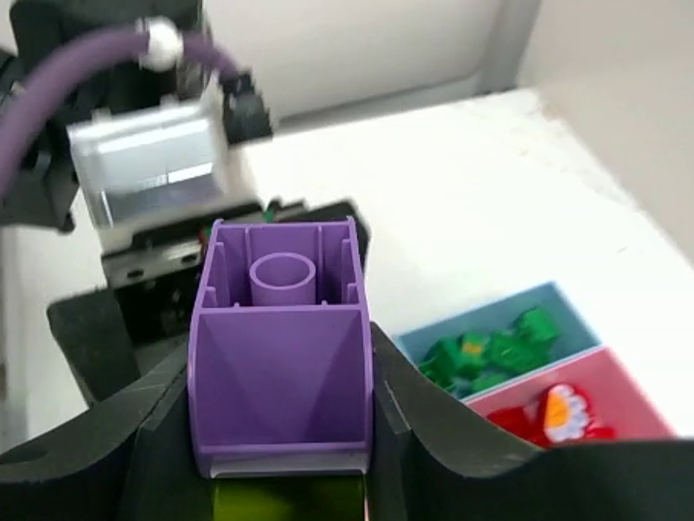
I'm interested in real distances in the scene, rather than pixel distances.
I'm wondering how far point (651, 296) is from point (667, 247).
approximately 3.1 inches
How far does point (412, 219) lie from the point of view of this shot?
approximately 27.2 inches
Which is at less depth: point (487, 167) or point (86, 380)?
point (86, 380)
What's the depth of point (667, 247) in this frame?
approximately 27.3 inches
depth from camera for point (106, 258)
approximately 8.2 inches
How far away does point (651, 296) sit from the point where this was shot?
approximately 25.6 inches
